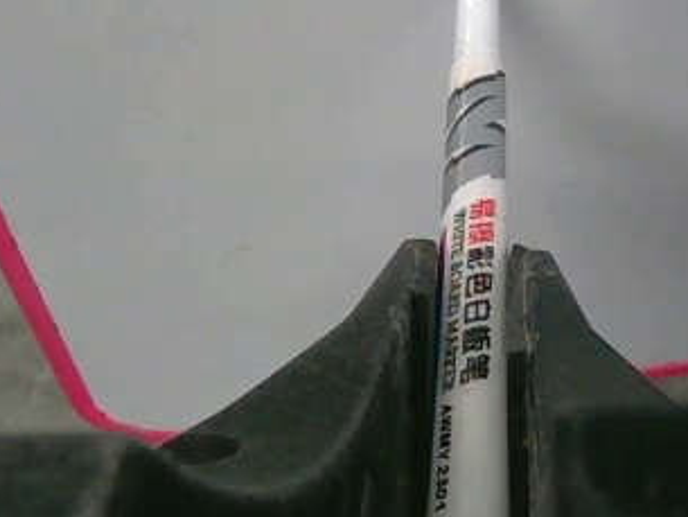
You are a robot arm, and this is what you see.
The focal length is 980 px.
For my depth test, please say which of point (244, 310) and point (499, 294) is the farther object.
Point (244, 310)
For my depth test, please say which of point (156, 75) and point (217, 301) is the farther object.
Point (217, 301)
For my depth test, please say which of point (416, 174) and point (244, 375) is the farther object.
Point (244, 375)
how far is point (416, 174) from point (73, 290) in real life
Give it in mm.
88mm
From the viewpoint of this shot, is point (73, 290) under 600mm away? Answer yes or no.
Yes
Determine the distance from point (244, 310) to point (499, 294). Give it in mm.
139mm
